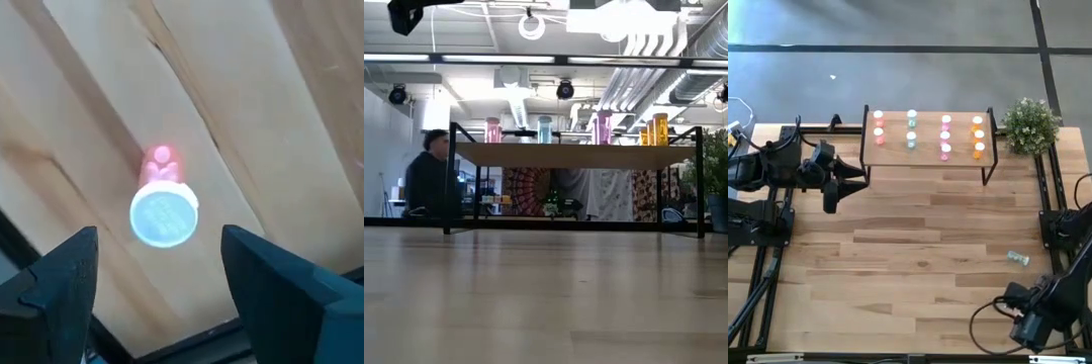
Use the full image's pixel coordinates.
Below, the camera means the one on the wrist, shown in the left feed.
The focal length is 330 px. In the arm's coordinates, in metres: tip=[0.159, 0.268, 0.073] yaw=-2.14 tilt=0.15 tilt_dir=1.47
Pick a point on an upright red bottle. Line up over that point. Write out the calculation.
Upright red bottle: at (163, 210)
Going straight down, the gripper lands at: (168, 205)
Offset right in the picture ≈ -0.002 m
Offset up in the picture ≈ -0.002 m
Picture right, in the arm's axes = (cos(yaw), sin(yaw)) = (cos(-2.14), sin(-2.14)) = (-0.539, -0.842)
Picture up, in the arm's axes = (-sin(yaw), cos(yaw)) = (0.842, -0.539)
Move = offset right · picture right + offset up · picture up = -0.002 · (-0.539, -0.842) + (-0.002) · (0.842, -0.539) = (-0.001, 0.003) m
Target = tip + move = (0.159, 0.268) + (-0.001, 0.003) = (0.158, 0.271) m
Length of the move = √((-0.001)² + 0.003²) = 0.003 m
Already lined up (within 0.02 m)? 0.003 < 0.02, so yes
